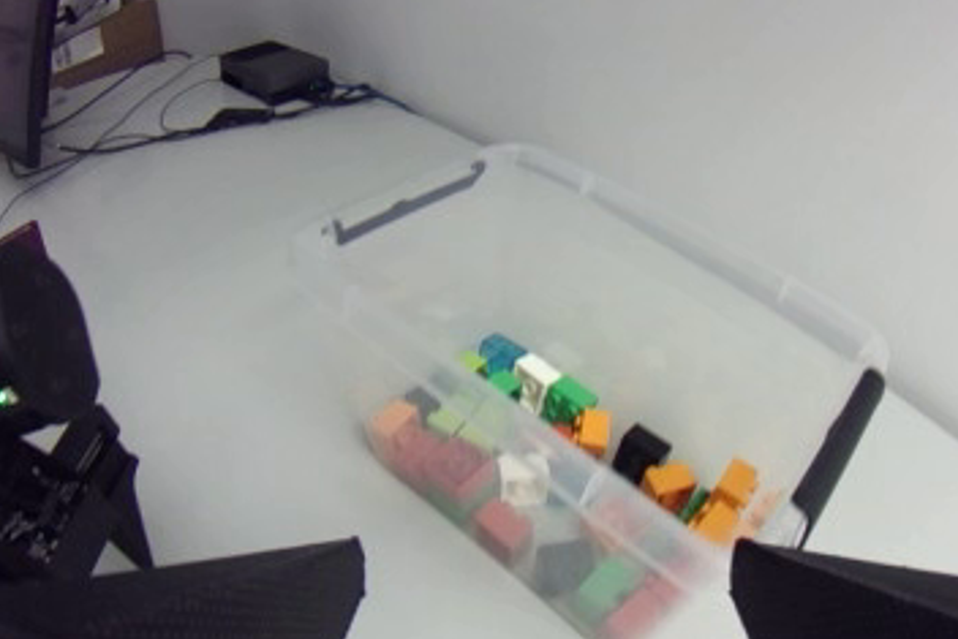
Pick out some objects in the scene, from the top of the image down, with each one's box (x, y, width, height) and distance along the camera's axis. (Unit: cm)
- green toy block: [544, 375, 55, 49], 44.3 cm
- orange toy block: [367, 400, 52, 51], 35.6 cm
- orange toy block: [574, 408, 36, 49], 41.8 cm
- red toy block: [378, 424, 63, 63], 35.8 cm
- orange toy block: [710, 460, 49, 51], 37.3 cm
- orange toy block: [642, 462, 55, 49], 39.6 cm
- red toy block: [474, 498, 59, 68], 33.7 cm
- orange toy block: [689, 500, 51, 47], 35.2 cm
- green toy block: [572, 555, 70, 70], 27.2 cm

